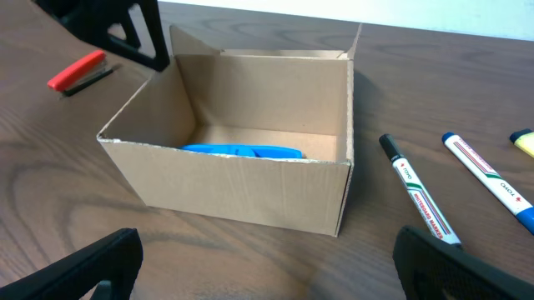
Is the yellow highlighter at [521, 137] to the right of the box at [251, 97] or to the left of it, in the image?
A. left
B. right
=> B
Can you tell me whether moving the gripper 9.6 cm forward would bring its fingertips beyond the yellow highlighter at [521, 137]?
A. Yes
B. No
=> B
